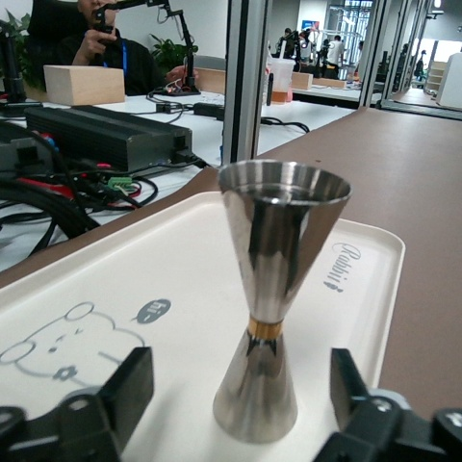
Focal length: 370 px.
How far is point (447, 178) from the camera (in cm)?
64.3
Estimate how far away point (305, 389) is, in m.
0.195
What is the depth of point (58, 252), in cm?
29.3
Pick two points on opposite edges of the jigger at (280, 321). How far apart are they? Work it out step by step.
Actual span ≈ 12.4 cm
Edge pixels: (278, 440), (285, 161)
Apparent span = sqrt((285 - 278)^2 + (440 - 161)^2) = 279 px
